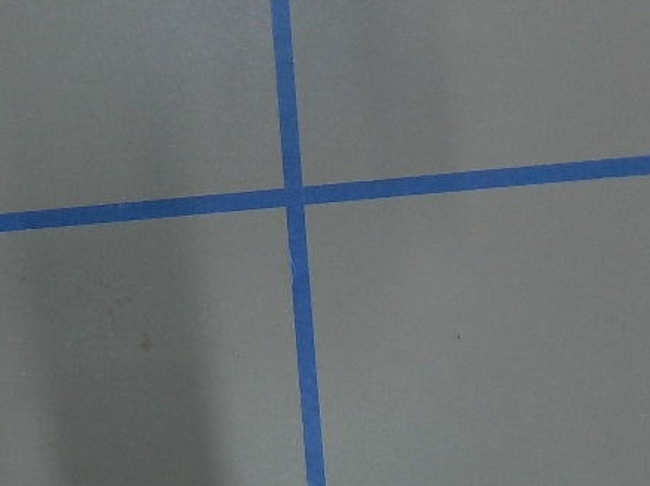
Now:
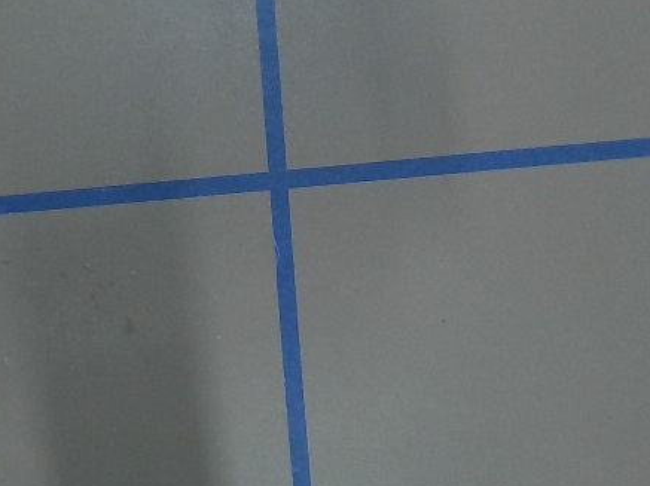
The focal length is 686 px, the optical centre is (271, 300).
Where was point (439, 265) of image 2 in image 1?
[453, 281]
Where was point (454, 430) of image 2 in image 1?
[467, 444]
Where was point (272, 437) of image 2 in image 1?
[287, 452]
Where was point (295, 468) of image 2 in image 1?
[310, 483]
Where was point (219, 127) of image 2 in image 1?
[234, 143]
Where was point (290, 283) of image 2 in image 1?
[305, 298]
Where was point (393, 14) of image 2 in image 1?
[407, 31]
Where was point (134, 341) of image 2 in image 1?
[150, 356]
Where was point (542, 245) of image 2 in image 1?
[554, 261]
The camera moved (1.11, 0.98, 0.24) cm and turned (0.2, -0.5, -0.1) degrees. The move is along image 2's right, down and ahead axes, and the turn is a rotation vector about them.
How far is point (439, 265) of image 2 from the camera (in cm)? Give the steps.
Same point in image 1: (453, 281)
Lens distortion: small
Corrected for the turn = (453, 281) rotated by (-0.2, 0.5, 0.1) degrees = (459, 284)
Disparity in x = 459 - 439 = 20 px
Pixels from centre = 459 - 271 = 188 px
Depth = (focal length · move right - pixels from centre · move ahead) / disparity = (686 · 1.11 - 188 · 0.24) / 20 = (761.46 - 45.12) / 20 = 716.34 / 20 = 35.8 cm
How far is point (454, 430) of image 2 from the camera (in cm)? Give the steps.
Same point in image 1: (467, 444)
Lens distortion: small
Corrected for the turn = (467, 444) rotated by (-0.2, 0.5, 0.1) degrees = (473, 447)
Disparity in x = 473 - 454 = 19 px
Pixels from centre = 473 - 271 = 202 px
Depth = (focal length · move right - pixels from centre · move ahead) / disparity = (686 · 1.11 - 202 · 0.24) / 19 = (761.46 - 48.48) / 19 = 712.98 / 19 = 37.5 cm
